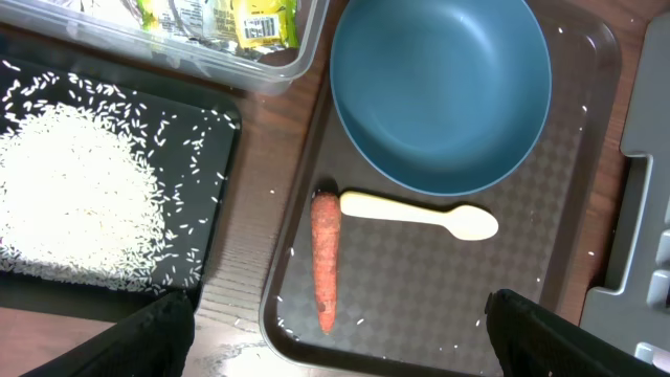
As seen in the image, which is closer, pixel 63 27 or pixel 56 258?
pixel 63 27

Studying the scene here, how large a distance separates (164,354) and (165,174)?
0.771 ft

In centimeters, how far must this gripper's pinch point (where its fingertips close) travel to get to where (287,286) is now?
22.7

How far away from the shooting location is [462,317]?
13.60 inches

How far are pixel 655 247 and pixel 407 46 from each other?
309 mm

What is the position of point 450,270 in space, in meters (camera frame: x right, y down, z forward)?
(0.114, 0.082, 0.341)

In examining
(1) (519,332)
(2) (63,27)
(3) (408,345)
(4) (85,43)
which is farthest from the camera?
(3) (408,345)

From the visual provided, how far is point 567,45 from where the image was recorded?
0.361 meters

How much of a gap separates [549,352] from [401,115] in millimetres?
281

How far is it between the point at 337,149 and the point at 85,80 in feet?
0.709

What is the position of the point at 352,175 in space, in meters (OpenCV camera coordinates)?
(0.014, -0.013, 0.320)

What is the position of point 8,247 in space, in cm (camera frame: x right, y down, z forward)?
(-26.0, 4.6, 26.7)

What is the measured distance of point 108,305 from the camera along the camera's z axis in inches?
10.80

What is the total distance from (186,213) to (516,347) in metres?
0.275

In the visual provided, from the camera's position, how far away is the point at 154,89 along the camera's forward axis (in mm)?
284

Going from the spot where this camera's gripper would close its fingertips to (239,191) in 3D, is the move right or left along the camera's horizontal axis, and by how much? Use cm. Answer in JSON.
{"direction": "left", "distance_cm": 8.7}

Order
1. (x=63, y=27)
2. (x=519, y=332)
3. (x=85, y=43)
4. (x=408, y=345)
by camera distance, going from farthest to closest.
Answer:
(x=408, y=345) → (x=85, y=43) → (x=63, y=27) → (x=519, y=332)

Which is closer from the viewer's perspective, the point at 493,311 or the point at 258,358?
the point at 493,311

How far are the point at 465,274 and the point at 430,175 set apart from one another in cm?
11.2

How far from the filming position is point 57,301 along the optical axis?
266 millimetres

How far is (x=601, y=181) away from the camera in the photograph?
37.5 centimetres

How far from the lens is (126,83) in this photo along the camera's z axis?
28.0cm

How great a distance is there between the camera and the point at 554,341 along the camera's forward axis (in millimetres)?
65

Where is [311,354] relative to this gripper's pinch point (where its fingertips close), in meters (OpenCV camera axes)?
(-0.023, 0.119, 0.218)

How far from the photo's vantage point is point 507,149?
31.2 cm

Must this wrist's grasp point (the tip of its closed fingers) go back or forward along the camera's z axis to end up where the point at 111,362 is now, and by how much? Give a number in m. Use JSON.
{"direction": "back", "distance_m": 0.030}

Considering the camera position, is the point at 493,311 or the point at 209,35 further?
the point at 209,35
